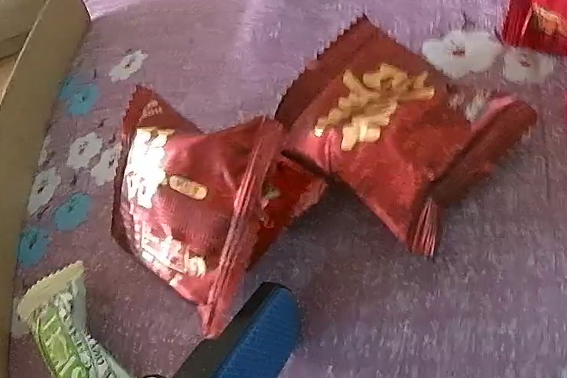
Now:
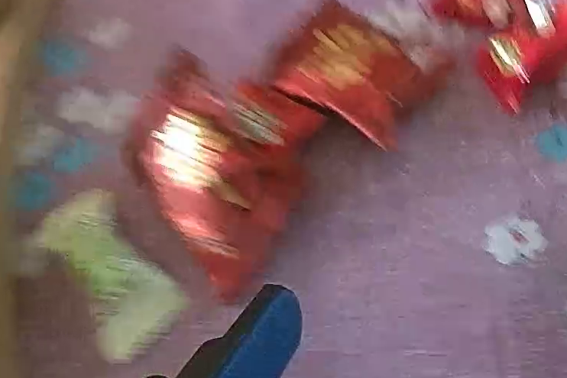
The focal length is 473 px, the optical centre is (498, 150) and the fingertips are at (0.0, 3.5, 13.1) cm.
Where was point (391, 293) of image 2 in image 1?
out of view
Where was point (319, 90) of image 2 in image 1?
[331, 154]
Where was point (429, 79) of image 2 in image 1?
[491, 140]
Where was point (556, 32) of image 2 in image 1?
out of view
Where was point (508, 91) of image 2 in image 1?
out of view
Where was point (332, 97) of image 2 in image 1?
[347, 165]
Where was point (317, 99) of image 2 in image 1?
[328, 167]
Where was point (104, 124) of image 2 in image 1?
[102, 176]
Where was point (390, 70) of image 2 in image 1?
[430, 129]
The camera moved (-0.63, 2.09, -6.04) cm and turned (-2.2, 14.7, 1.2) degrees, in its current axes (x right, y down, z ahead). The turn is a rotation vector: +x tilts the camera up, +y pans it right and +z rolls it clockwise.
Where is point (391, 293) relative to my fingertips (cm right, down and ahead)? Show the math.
In image 1: out of view, so can't triangulate
Depth ≈ 14.7 cm
Right of the camera ≈ -3.5 cm
Down from the camera ≈ 4.7 cm
Offset = (right, down, depth) − fingertips = (-3.5, 4.7, 14.7) − (0.0, 3.5, 13.1) = (-3.5, 1.2, 1.6) cm
Would the fingertips close on that exact spot? maybe
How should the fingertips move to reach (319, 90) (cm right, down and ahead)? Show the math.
In image 1: (331, 154)
Lens distortion: small
Without the rotation = (331, 154) rotated by (2.2, -14.7, -1.2) degrees = (177, 140)
Disparity in x = 177 − 319 = -142 px
Pixels from centre = 177 − 498 = -321 px
Depth = (focal length × move right − pixels from centre × move ahead) ÷ disparity = (473 × (-0.63) − (-321) × (-6.04)) ÷ (-142) = (-297.99 − 1938.84) ÷ (-142) = -2236.83 ÷ (-142) = 15.8 cm
Right of the camera ≈ -6.4 cm
Down from the camera ≈ -2.1 cm
Offset = (right, down, depth) − fingertips = (-6.4, -2.1, 15.8) − (0.0, 3.5, 13.1) = (-6.4, -5.6, 2.7) cm
Would the fingertips close on that exact spot? no
